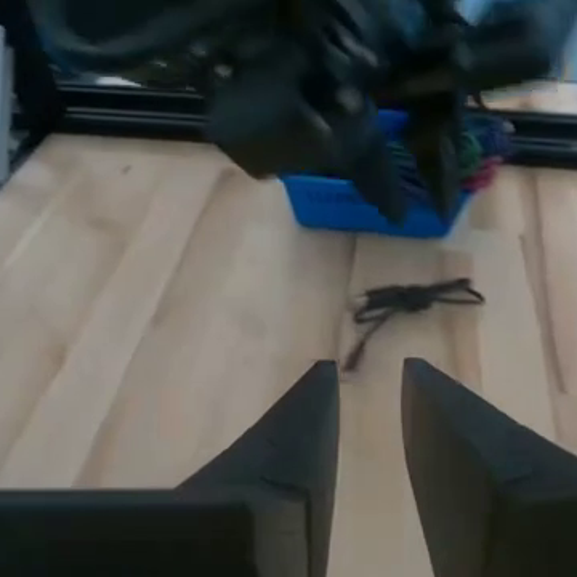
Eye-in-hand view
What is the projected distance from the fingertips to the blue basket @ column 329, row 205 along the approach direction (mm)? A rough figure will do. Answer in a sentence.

Along where the gripper points, the separation between its tips and the blue basket @ column 329, row 205 is 314 mm.

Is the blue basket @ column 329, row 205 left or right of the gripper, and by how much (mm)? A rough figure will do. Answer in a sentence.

With respect to the gripper tips, the lateral displacement of the blue basket @ column 329, row 205 is 7 mm to the left.

